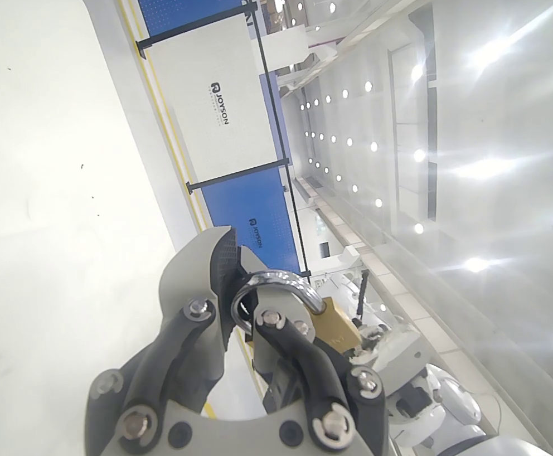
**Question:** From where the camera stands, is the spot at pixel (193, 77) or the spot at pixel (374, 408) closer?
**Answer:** the spot at pixel (374, 408)

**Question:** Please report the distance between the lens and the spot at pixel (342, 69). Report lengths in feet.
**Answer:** approx. 23.4 feet

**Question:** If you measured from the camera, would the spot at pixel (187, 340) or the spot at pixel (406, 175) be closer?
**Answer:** the spot at pixel (187, 340)

